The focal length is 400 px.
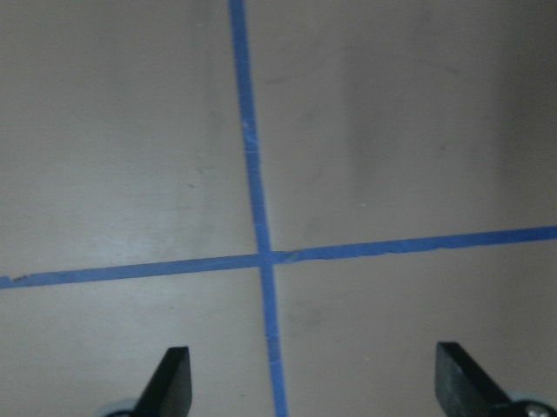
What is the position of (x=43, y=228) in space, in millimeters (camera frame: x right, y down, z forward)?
(-170, 15, 290)

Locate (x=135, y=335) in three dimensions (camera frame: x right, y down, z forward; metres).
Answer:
(-0.111, 0.097, 0.309)

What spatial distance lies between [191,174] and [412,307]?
0.186m

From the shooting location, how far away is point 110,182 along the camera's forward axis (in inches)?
11.00

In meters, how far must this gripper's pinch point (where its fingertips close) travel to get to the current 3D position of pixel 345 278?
0.136

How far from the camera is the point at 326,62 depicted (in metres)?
0.256

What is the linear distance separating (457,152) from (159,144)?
0.198m

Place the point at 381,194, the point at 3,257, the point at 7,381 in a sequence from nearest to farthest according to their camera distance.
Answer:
the point at 381,194
the point at 3,257
the point at 7,381

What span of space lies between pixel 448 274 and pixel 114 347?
257 mm

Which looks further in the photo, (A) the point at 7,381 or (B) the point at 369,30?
(A) the point at 7,381

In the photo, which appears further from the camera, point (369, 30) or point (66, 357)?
point (66, 357)

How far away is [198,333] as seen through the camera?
0.307 metres

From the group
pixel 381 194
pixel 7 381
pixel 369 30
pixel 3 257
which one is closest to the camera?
pixel 369 30

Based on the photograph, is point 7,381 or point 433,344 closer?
point 433,344

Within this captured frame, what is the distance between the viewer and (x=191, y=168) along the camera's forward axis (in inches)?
10.84

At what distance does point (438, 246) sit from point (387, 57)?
0.434 feet

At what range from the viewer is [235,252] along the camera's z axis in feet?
0.950

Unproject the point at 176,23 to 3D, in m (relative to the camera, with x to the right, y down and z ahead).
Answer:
(-0.065, -0.116, 0.253)

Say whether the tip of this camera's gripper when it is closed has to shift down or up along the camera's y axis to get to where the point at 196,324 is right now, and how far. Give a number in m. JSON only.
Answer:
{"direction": "down", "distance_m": 0.030}

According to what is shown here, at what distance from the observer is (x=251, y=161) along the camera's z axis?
273 millimetres

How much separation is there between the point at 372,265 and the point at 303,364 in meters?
0.095

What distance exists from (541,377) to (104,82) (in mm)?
381

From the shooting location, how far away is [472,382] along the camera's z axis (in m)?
0.117

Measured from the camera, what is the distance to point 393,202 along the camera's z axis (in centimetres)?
27.7

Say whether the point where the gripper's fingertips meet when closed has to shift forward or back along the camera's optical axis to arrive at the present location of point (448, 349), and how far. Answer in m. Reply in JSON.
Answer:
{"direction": "back", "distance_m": 0.024}

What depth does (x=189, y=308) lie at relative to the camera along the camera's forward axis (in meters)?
0.302

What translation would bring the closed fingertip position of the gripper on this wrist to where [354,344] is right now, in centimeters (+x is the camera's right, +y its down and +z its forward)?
(4.4, 4.5, 14.5)
